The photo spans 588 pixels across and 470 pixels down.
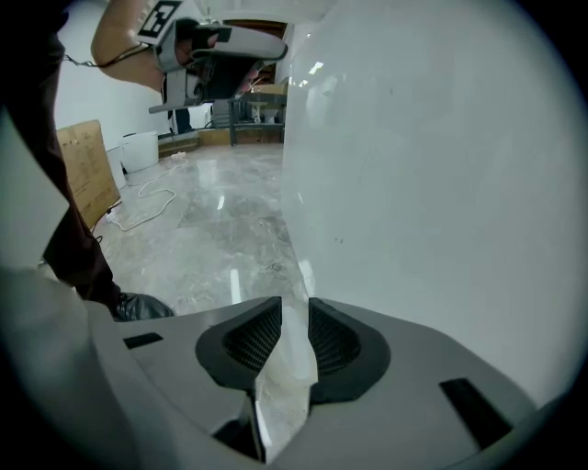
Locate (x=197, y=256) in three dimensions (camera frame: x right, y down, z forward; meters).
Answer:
(-0.317, 0.080, 0.397)

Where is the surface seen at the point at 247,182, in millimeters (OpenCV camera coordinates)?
(-316, -330, 866)

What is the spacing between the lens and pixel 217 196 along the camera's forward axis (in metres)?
0.692

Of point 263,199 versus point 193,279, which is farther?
point 263,199

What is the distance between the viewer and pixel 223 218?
0.553 metres

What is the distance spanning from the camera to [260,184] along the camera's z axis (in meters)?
0.853

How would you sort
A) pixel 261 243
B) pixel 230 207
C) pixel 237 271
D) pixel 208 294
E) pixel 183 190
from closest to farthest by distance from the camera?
pixel 208 294
pixel 237 271
pixel 261 243
pixel 230 207
pixel 183 190

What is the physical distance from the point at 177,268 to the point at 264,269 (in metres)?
0.277

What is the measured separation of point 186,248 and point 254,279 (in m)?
0.283

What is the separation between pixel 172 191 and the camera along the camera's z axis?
71.4 cm

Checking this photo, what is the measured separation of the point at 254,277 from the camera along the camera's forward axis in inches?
14.69

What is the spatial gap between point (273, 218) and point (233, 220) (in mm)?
166

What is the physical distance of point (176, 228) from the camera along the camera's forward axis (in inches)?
18.90

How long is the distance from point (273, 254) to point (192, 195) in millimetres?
638

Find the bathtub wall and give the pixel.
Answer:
(432, 166)

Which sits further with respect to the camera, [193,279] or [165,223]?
[165,223]

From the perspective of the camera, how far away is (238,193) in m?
0.736

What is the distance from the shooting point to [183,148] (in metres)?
1.796
